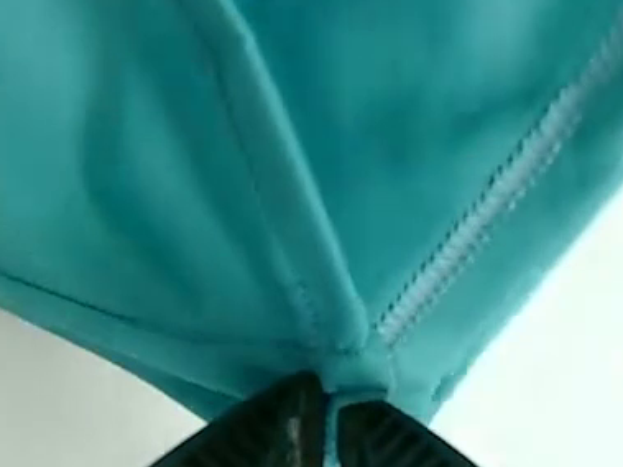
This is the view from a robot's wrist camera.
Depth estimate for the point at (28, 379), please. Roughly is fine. 8 in
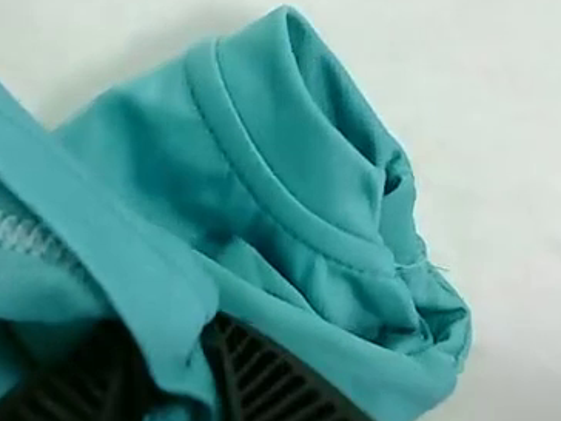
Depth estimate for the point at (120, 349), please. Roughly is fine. 4 in
